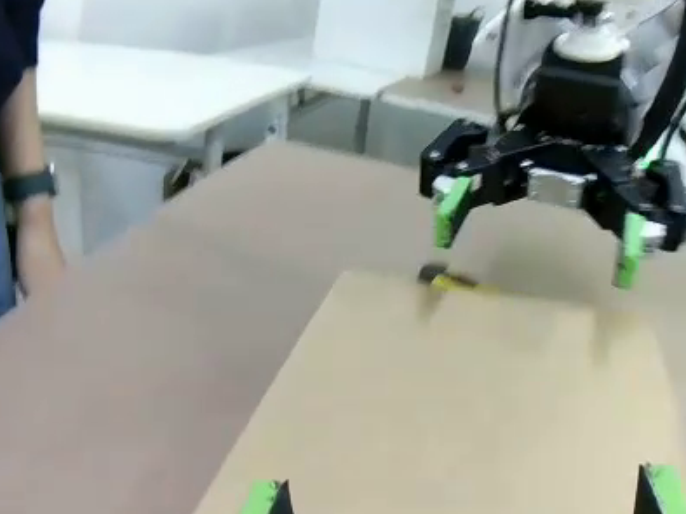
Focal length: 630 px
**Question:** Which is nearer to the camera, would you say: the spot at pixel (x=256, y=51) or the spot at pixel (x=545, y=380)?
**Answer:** The spot at pixel (x=545, y=380) is nearer.

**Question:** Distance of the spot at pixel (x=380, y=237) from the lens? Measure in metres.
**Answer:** Approximately 0.611 meters.

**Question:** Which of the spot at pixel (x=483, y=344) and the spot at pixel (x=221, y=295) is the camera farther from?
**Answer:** I think the spot at pixel (x=221, y=295).

